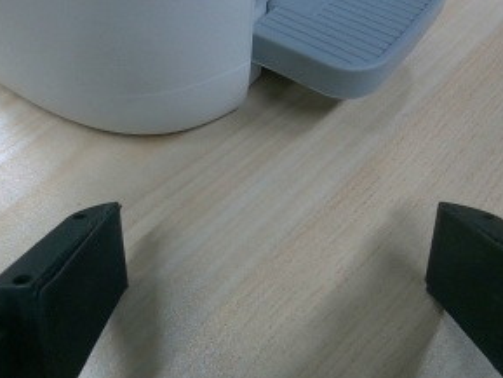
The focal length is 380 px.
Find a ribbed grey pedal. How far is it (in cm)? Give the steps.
Position in the image: (336, 33)
Edges: (254, 41), (416, 41)
Apparent size = 416 - 254 = 162 px
True size ≈ 5.0 cm
Depth = focal length * true size / apparent size = 380 * 5.0 / 162 = 11.7 cm
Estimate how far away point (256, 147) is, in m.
0.129
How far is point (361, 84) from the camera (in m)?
0.110
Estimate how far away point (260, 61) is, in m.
0.119
